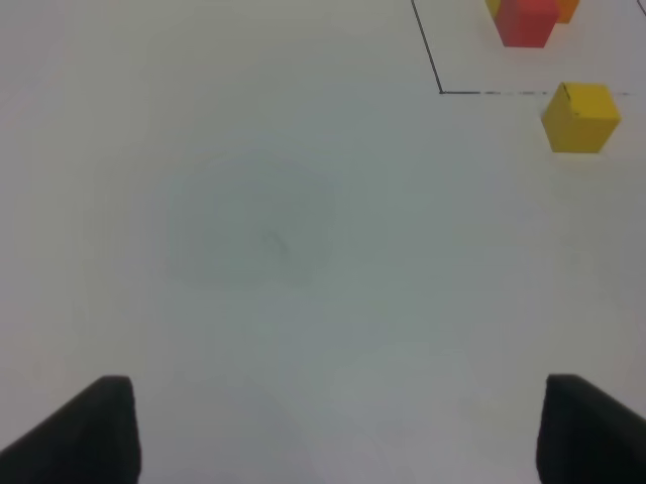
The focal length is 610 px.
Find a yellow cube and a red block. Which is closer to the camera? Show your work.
Yellow cube: pixel (581, 116), depth ≈ 46.6 cm
Red block: pixel (526, 22), depth ≈ 54.7 cm
Depths: 46.6 < 54.7
Closer: yellow cube
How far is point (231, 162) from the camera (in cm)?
45.5
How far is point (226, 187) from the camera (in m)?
0.442
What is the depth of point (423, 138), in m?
0.490
